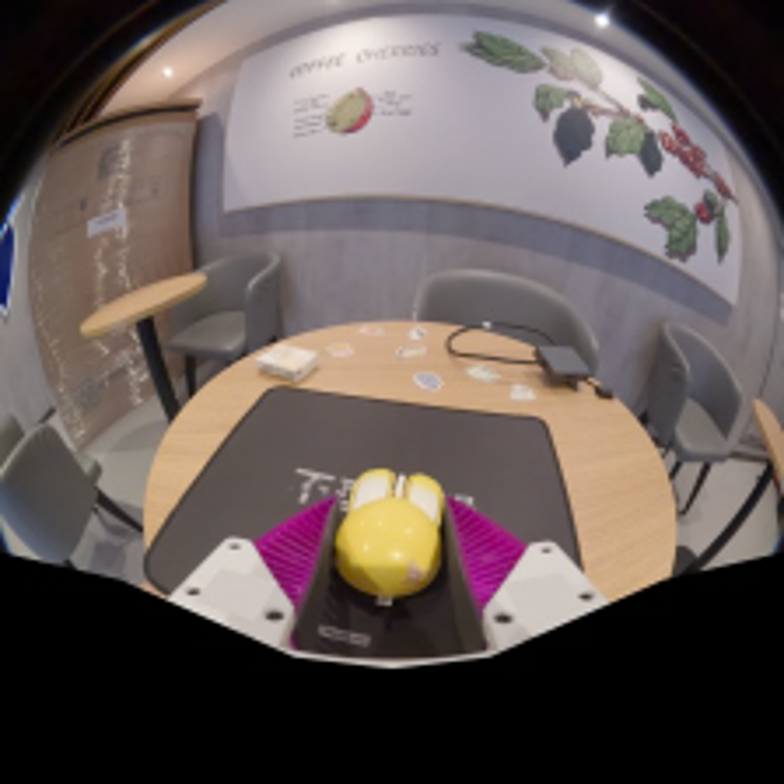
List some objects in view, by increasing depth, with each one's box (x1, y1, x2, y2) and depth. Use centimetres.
- round wooden table: [144, 322, 676, 602], 21.2 cm
- black desk mat: [144, 388, 581, 595], 24.9 cm
- white card box: [256, 346, 318, 382], 35.1 cm
- small paper sticker: [413, 371, 444, 392], 36.3 cm
- small paper sticker: [466, 364, 500, 382], 38.5 cm
- gray chair: [413, 270, 598, 374], 105.4 cm
- gray chair: [168, 252, 284, 396], 157.8 cm

